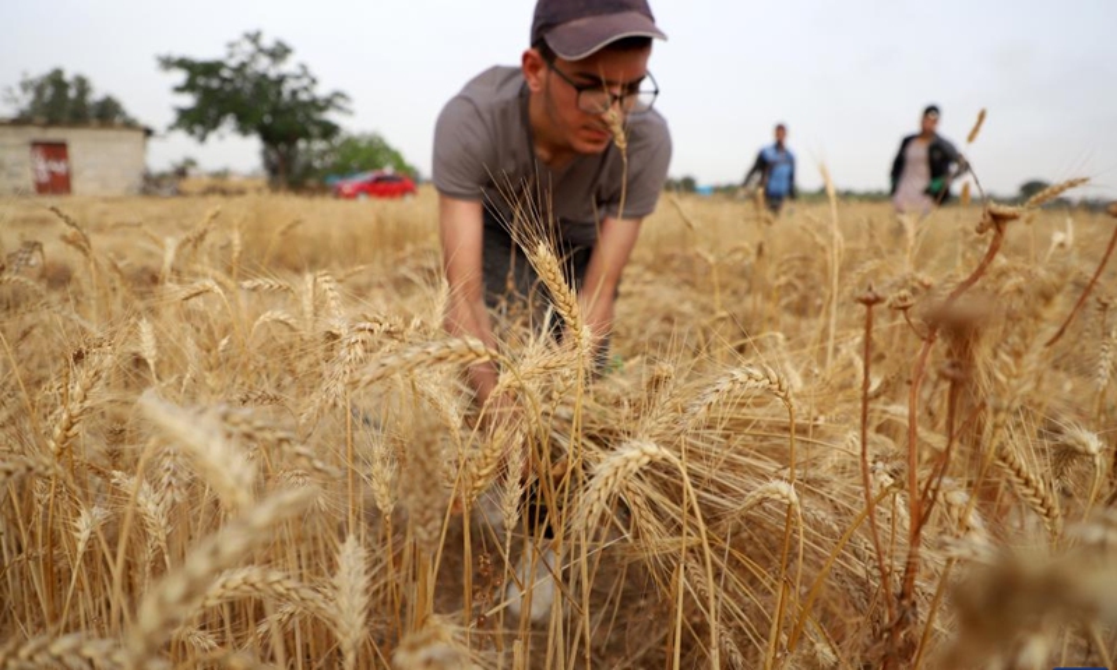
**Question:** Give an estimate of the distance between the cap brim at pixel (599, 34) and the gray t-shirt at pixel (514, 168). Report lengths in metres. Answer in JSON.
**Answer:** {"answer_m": 0.34}

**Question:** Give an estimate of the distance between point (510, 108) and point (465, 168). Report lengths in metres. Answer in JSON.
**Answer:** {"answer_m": 0.17}

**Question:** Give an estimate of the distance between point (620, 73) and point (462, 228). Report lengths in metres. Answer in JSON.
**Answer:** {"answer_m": 0.39}

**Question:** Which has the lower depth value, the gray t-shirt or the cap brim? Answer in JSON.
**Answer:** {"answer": "cap brim"}

